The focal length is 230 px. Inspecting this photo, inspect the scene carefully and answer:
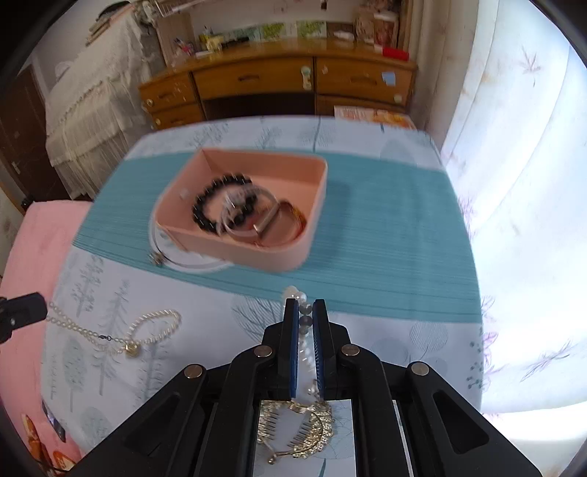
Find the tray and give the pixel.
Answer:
(316, 206)

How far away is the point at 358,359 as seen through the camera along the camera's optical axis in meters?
0.073

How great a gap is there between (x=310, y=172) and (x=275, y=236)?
81 mm

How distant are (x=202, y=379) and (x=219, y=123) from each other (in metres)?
0.465

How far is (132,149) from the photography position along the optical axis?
38.8 cm

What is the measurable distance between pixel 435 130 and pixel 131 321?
850 mm

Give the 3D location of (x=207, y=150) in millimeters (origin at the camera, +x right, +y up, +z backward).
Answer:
(-122, 131, -248)

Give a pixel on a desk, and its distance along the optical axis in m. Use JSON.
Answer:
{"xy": [279, 81], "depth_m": 0.628}

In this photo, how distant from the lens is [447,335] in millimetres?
178

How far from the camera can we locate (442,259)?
0.217 meters

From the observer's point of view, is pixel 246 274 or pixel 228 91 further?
pixel 228 91

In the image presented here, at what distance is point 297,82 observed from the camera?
0.623 m

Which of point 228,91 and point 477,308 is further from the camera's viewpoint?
point 228,91

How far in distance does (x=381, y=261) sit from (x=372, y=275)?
0.019 meters

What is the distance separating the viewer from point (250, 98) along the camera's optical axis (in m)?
0.712

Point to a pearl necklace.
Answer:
(109, 340)

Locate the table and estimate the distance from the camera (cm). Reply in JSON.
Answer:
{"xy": [385, 235], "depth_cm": 23.6}

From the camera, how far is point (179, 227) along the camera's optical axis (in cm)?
24.3

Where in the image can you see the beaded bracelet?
(206, 206)

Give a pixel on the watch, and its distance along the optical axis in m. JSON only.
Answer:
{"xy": [268, 220], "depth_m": 0.233}

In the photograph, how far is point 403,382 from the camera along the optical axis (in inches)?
2.55

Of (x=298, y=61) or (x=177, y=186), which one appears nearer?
(x=177, y=186)

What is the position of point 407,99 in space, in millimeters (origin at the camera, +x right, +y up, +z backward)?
(365, 538, -589)
